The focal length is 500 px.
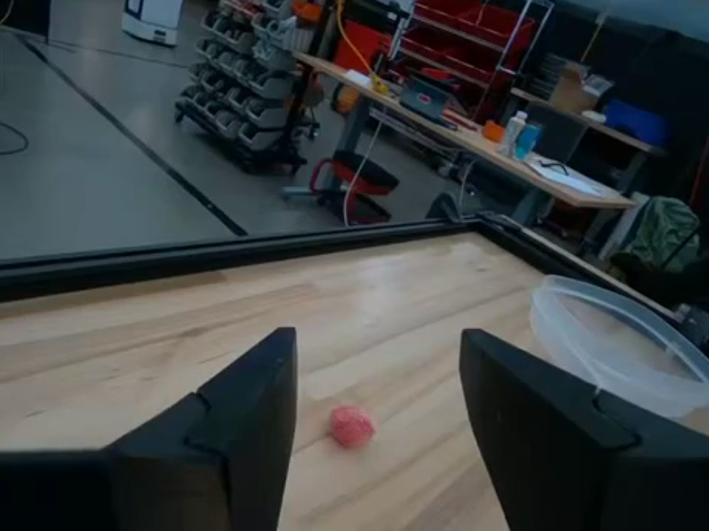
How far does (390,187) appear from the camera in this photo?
2.99 meters

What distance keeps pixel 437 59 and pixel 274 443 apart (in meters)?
4.87

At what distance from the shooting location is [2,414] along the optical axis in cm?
23.8

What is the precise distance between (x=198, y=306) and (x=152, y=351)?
64 mm

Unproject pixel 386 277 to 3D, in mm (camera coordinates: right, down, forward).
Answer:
(34, 12, 539)

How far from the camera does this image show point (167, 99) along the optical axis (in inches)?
155.81

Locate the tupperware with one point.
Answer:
(618, 346)

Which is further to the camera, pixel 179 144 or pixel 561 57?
pixel 561 57

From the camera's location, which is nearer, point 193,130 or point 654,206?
point 654,206

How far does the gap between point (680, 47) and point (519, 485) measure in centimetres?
446.1

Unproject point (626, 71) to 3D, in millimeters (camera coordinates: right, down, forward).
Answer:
(1995, -1426, 3738)

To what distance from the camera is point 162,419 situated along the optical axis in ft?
0.21

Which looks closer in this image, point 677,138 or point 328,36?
point 328,36

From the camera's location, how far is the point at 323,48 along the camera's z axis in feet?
9.81

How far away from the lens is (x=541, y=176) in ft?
6.57

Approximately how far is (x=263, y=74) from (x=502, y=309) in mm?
2887

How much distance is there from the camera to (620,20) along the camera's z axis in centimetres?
389.3

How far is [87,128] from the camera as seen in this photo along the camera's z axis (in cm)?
287.4
